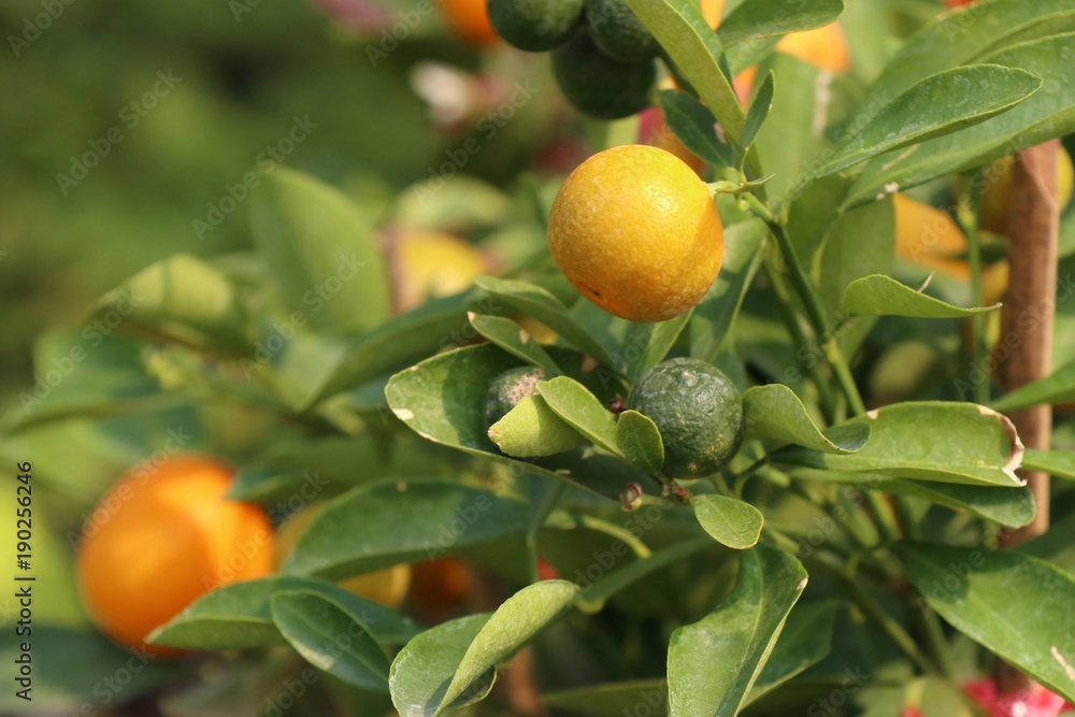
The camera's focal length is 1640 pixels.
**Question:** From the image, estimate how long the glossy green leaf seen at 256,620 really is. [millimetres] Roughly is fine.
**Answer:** 56 millimeters

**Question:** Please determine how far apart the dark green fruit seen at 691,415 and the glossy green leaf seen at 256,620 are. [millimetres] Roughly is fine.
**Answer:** 105 millimeters

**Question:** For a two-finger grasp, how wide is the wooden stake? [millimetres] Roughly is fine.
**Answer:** 11 millimeters

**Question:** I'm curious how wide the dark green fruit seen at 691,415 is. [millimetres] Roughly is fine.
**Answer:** 23 millimeters

